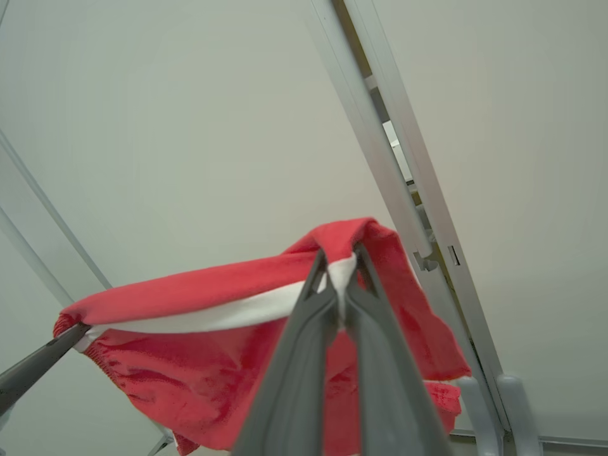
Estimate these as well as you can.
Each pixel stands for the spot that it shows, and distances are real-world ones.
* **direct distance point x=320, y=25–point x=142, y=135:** 42.0 cm
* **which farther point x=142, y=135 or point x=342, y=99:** point x=142, y=135
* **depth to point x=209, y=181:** 60.0 cm
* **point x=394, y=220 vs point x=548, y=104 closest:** point x=548, y=104
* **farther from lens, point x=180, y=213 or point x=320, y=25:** point x=180, y=213
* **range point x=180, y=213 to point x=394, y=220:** 44.8 cm
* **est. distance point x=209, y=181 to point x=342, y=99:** 30.1 cm
